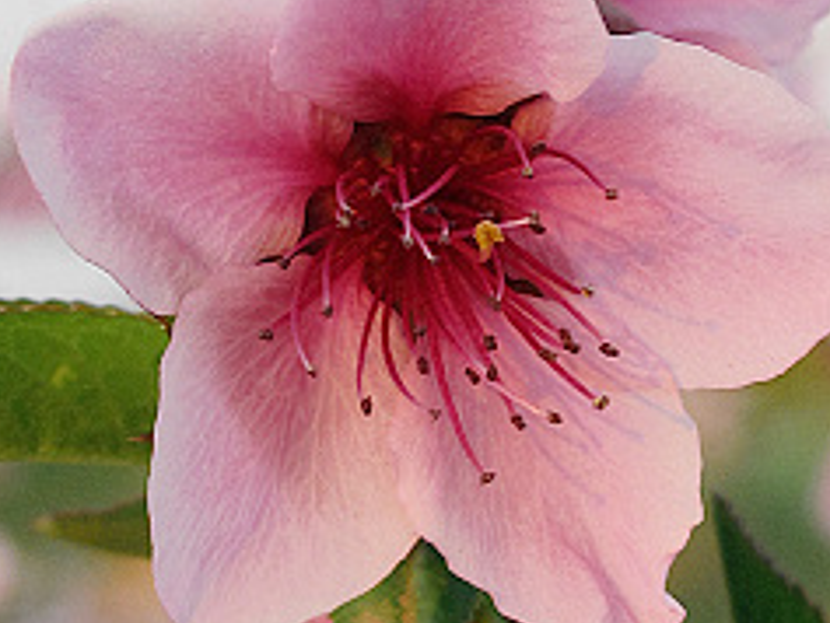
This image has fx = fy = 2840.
Operator: Using depth, how far is the flower petal located at 264,467 from the flower center located at 453,274?
Robot: It's about 1.7 cm.
Operator: What's the distance from my viewpoint to the flower petal located at 264,467?
Robot: Its depth is about 11.8 cm.
Operator: What's the z-distance of the flower center located at 453,274 from the camera?
Robot: About 13.1 cm from the camera.
Operator: camera to the surface at 579,470 distance pls
Robot: About 12.0 cm from the camera.
Operator: how far is the surface at 341,379 from the surface at 534,264 in real life
Robot: Straight line: 1.1 cm.
Operator: how far is it the surface at 579,470 to the surface at 99,362
Robot: approx 2.1 cm
